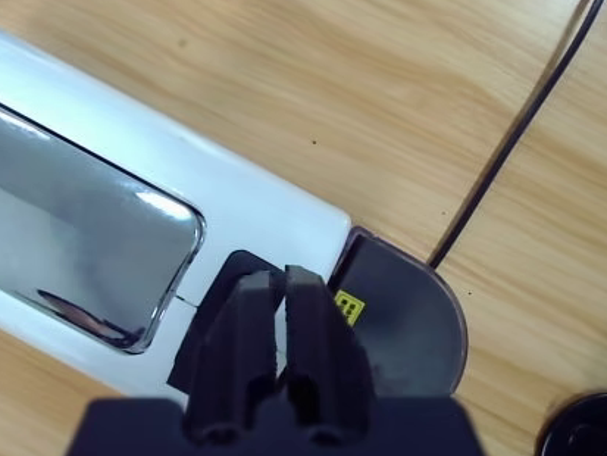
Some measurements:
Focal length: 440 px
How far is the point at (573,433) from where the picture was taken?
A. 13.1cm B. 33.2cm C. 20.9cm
B
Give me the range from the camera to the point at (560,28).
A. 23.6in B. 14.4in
B
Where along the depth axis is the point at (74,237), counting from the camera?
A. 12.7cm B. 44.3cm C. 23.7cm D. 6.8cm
A
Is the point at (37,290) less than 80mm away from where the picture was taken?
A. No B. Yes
A
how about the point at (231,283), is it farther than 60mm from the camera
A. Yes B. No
A
